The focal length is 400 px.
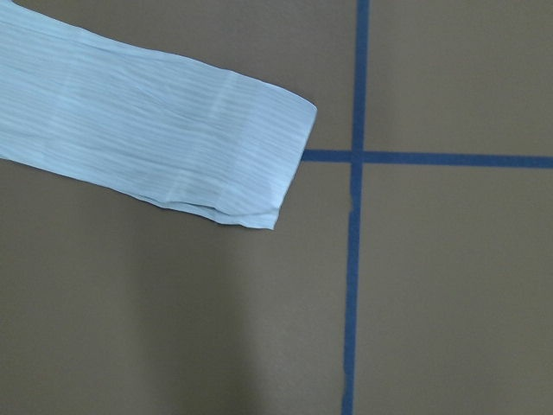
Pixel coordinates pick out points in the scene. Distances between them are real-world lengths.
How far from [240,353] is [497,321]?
0.724 ft

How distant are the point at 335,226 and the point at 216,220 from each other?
0.326 ft

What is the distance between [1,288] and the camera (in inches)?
13.19

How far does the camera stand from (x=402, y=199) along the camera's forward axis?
33.3 cm

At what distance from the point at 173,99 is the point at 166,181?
0.07m

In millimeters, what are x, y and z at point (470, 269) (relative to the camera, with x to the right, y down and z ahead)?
(163, 53, 337)

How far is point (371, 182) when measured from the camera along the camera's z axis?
33.2 cm

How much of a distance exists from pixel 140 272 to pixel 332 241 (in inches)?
6.42

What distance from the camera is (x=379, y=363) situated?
13.47 inches

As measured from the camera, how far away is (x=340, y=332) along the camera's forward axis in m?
0.34

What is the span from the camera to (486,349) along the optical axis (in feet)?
1.12

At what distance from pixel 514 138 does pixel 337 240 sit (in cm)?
16.9

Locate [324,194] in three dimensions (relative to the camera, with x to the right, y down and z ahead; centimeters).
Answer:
(3.9, -1.0, 33.2)

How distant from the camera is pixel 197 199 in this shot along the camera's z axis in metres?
0.33

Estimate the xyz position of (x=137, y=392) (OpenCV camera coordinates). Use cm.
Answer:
(-12.0, 15.9, 34.2)

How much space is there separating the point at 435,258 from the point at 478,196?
0.205ft

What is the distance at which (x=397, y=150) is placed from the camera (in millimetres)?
330

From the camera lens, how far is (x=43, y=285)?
335 mm
